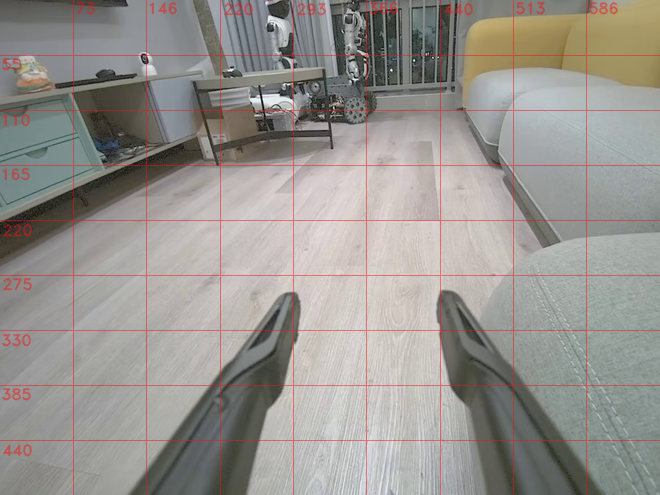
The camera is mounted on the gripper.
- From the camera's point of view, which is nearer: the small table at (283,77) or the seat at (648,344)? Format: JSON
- {"result": "seat"}
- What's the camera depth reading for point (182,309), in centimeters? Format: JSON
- {"result_cm": 94}
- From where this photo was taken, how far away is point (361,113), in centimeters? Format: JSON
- {"result_cm": 313}
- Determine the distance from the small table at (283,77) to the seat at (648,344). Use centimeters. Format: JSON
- {"result_cm": 203}
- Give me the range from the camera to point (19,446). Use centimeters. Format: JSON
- {"result_cm": 64}
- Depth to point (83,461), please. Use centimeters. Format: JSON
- {"result_cm": 60}
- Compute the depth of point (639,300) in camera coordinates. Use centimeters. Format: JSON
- {"result_cm": 24}
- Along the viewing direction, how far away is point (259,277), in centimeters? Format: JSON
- {"result_cm": 103}
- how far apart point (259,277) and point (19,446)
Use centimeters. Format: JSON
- {"result_cm": 58}
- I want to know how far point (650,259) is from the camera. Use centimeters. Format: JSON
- {"result_cm": 28}
